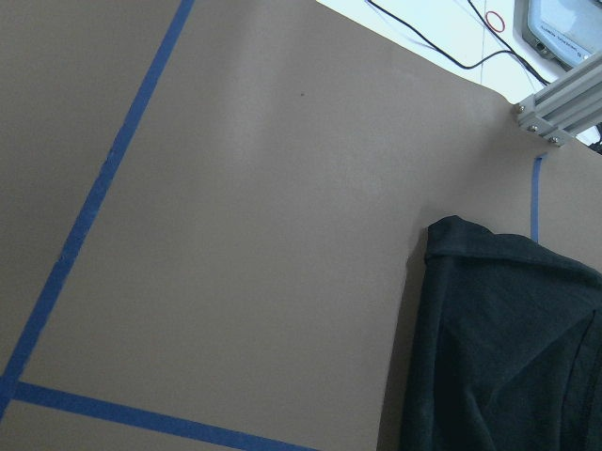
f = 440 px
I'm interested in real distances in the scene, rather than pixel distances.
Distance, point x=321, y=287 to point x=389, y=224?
9.2 cm
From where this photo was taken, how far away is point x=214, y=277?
31.3 cm
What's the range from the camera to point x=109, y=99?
32.4 cm
